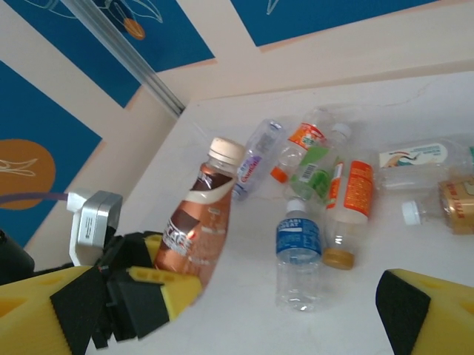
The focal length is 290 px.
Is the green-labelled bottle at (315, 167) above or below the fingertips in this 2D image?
above
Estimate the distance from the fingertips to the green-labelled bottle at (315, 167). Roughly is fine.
15 in
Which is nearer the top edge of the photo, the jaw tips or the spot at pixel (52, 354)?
the jaw tips
